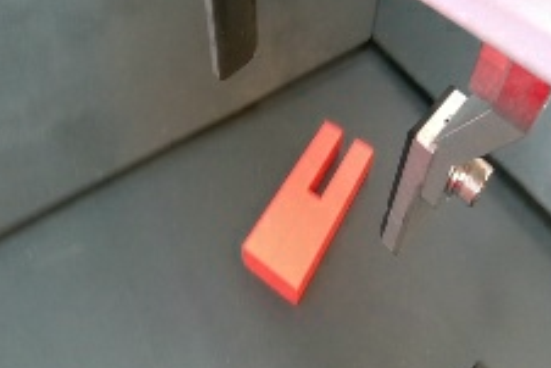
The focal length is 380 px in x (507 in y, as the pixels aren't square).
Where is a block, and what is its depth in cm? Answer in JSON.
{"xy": [293, 235], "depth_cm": 23.3}
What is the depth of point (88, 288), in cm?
23.1
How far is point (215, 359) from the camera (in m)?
0.212
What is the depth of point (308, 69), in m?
0.317
